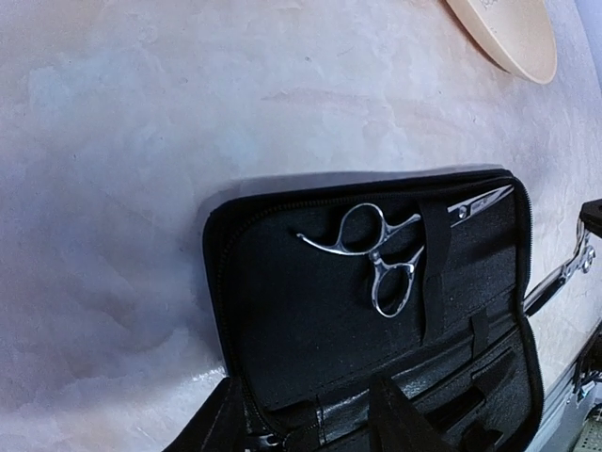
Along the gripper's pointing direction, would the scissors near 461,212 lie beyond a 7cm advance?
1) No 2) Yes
2)
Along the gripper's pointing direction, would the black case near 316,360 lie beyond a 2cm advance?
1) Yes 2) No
1)
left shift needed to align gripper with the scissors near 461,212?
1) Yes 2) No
2)
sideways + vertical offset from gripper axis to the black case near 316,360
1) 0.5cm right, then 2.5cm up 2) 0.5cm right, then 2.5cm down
2)
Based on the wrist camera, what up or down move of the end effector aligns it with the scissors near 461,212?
1.9cm up
